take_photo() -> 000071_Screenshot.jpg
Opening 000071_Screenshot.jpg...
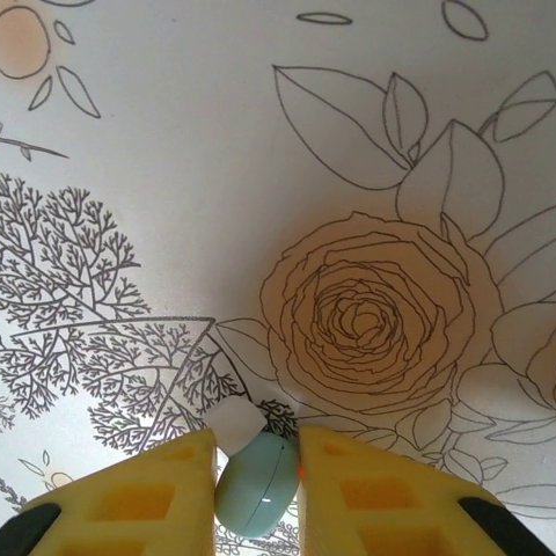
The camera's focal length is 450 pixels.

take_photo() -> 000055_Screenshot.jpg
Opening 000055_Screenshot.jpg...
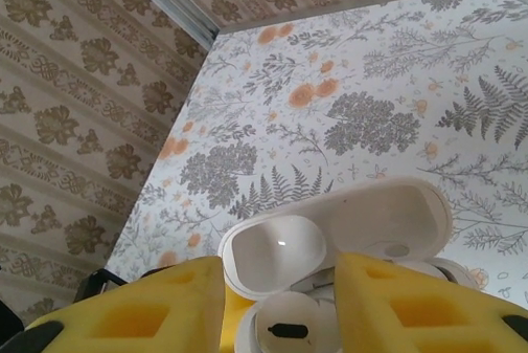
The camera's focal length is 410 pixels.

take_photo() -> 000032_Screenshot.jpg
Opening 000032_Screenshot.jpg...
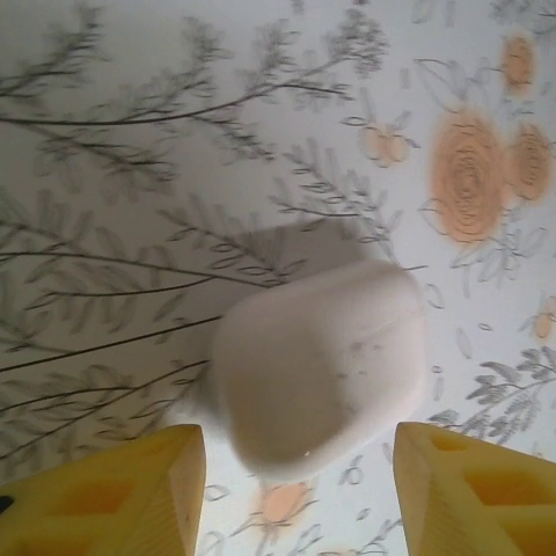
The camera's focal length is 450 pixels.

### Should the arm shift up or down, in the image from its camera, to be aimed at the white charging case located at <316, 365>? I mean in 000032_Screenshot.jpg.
Up.

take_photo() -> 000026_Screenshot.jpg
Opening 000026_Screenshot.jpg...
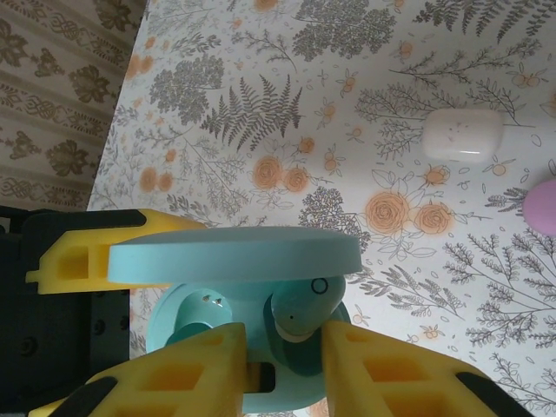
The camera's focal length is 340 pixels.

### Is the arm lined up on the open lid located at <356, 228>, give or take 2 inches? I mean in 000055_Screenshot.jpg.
Yes.

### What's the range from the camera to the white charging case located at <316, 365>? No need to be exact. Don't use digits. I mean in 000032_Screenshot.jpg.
Four inches.

